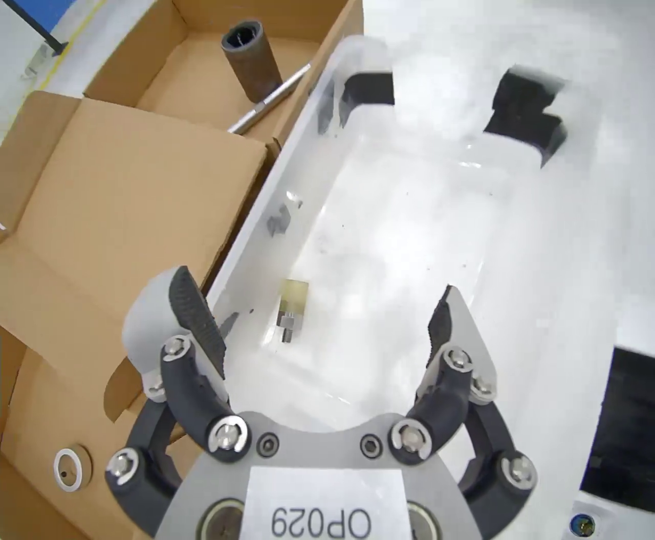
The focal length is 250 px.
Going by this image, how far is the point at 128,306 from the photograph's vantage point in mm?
227

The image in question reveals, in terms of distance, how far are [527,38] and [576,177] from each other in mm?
204

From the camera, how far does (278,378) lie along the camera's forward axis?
0.235 m

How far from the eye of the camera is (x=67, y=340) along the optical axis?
215 millimetres

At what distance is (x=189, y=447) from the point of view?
0.686 feet

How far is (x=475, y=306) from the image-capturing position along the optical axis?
22.0cm

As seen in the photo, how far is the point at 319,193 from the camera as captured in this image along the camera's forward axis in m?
0.252

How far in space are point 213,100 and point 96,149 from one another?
6.46 inches

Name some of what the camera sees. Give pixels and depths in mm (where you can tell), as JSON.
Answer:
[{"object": "small threaded fitting", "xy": [290, 309], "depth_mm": 227}, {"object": "clear tray", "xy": [278, 173]}]

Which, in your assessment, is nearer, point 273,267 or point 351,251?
point 273,267

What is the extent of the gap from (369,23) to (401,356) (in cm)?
43.1

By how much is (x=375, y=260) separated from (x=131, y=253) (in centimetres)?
24.3

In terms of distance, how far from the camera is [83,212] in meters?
0.263

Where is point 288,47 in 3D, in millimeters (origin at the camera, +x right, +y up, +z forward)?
(-41, 326, 337)

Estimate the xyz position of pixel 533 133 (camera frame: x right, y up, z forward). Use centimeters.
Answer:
(17.5, 11.4, 18.6)

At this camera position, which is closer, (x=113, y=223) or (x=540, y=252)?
(x=540, y=252)

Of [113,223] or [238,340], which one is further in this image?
[113,223]

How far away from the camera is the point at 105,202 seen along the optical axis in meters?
0.258
